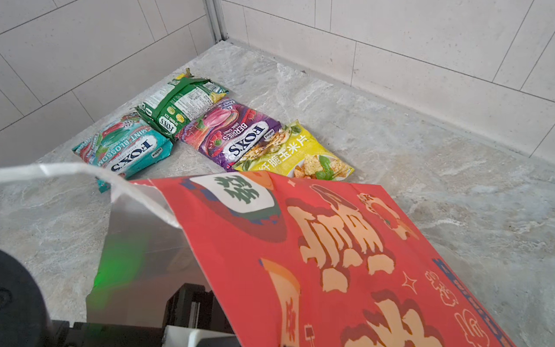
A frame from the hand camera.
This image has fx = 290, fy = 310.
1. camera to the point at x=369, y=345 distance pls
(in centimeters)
14.7
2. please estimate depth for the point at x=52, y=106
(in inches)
24.8
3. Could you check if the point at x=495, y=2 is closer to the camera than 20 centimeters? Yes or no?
No
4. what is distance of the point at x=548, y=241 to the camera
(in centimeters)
36.3
